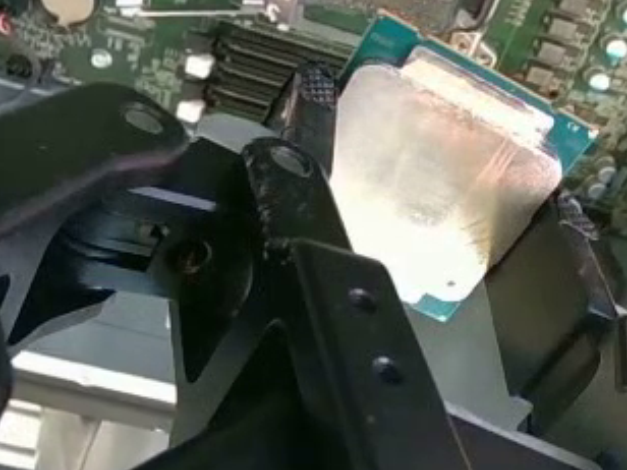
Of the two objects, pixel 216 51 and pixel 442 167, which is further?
pixel 216 51

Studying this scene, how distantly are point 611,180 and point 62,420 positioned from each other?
1.006ft

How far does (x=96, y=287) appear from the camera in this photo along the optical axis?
10.8 cm

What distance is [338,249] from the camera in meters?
0.096

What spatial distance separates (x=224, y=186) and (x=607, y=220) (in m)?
0.283

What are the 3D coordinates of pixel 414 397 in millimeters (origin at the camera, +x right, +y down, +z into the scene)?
(10, 15, 76)

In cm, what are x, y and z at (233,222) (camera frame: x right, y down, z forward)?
(-1.0, -0.2, 10.7)

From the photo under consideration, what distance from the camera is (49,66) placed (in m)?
0.331

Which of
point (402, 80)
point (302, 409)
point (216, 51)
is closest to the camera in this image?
point (302, 409)

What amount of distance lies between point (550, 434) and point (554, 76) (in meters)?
0.232

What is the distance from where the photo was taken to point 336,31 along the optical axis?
1.021 ft

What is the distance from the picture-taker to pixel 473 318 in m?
0.297

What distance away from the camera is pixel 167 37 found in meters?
0.321

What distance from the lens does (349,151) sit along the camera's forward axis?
13.6cm

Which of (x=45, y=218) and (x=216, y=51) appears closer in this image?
(x=45, y=218)

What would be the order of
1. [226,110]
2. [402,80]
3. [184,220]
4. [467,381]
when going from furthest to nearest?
[226,110] > [467,381] > [402,80] > [184,220]

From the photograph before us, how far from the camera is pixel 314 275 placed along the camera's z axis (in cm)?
8.6

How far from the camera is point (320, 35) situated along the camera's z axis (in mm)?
312

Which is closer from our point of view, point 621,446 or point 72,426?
point 621,446

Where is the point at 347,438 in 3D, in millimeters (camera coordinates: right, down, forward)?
(3, 18, 70)

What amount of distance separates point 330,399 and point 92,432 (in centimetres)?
38.4
